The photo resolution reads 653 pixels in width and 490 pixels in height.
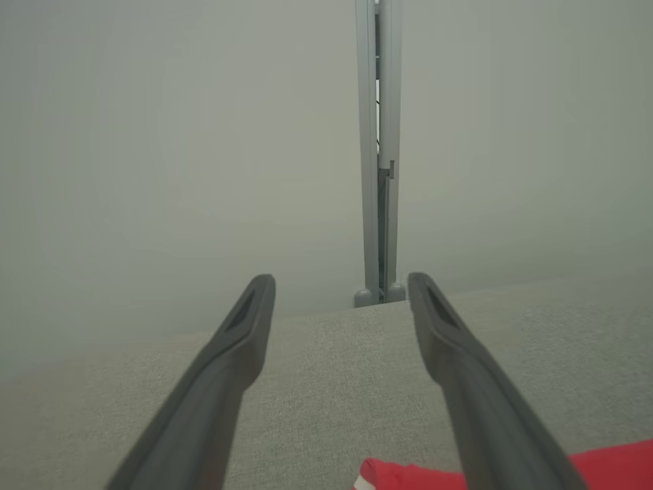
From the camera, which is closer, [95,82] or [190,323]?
[95,82]

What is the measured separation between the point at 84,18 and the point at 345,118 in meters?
0.433

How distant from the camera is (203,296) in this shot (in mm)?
696

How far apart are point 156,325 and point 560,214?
0.907 metres

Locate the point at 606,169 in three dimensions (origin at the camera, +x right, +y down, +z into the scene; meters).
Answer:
(0.600, -0.164, 0.661)

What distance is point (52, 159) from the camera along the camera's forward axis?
0.588 metres

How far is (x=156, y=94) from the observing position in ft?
1.850

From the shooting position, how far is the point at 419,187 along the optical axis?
0.662 m

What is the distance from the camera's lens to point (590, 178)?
0.667 m

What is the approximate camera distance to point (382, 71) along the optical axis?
1.920 ft

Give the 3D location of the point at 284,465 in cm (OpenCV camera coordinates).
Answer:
(-2.8, 15.0, 21.9)

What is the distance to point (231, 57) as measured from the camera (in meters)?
0.552

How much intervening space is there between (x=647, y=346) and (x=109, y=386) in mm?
522

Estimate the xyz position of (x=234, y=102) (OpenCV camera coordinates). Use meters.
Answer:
(-0.154, -0.242, 0.575)

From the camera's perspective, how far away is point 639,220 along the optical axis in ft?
2.320

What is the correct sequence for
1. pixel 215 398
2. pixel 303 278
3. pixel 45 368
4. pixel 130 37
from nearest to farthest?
pixel 215 398 → pixel 45 368 → pixel 130 37 → pixel 303 278

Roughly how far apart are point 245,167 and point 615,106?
0.735 meters

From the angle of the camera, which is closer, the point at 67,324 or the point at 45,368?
the point at 45,368

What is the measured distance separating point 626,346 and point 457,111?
0.479 meters

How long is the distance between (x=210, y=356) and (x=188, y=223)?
618 millimetres

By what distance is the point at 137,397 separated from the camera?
0.998ft

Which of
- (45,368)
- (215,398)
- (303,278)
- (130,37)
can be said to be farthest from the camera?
(303,278)

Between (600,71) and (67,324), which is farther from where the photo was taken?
(67,324)
